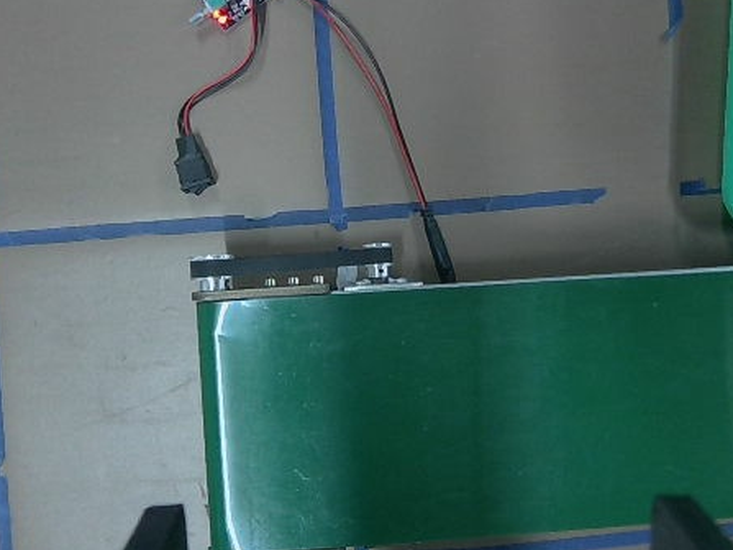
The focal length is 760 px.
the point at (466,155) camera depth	521 mm.
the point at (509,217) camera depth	524 mm.
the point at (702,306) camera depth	457 mm.
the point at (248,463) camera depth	448 mm.
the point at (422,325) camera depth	449 mm.
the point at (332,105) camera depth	515 mm.
